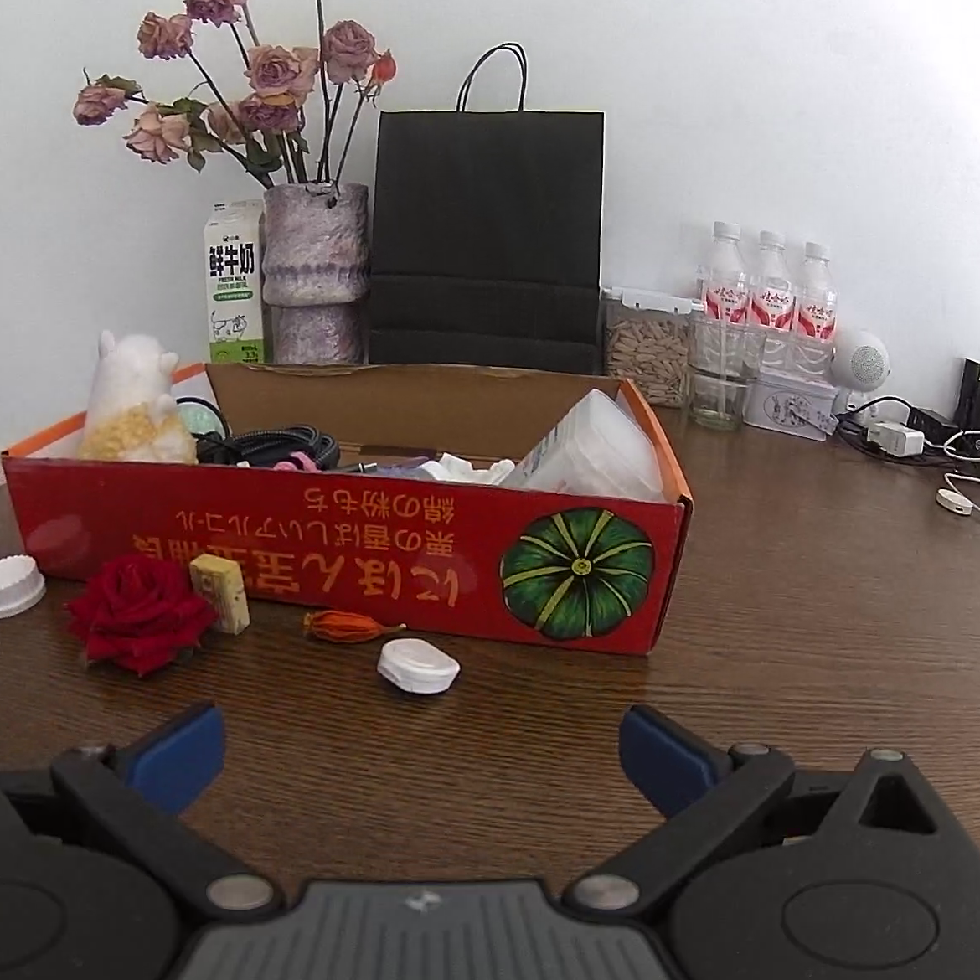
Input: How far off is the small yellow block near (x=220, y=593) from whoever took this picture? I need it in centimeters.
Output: The distance between the lens and the small yellow block near (x=220, y=593) is 25.4cm.
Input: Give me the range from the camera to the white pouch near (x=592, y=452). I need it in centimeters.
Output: The white pouch near (x=592, y=452) lies at roughly 24.2cm from the camera.
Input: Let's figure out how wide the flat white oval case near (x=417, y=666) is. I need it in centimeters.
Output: From the image, the width of the flat white oval case near (x=417, y=666) is estimated at 2.9cm.
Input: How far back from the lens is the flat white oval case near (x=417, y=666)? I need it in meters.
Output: Measured from the camera, the flat white oval case near (x=417, y=666) is 0.226m away.
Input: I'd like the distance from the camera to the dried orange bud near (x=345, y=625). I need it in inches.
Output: The depth of the dried orange bud near (x=345, y=625) is 10.0in.
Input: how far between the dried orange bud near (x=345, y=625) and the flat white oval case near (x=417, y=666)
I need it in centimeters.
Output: The actual distance between the dried orange bud near (x=345, y=625) and the flat white oval case near (x=417, y=666) is close to 4.3cm.
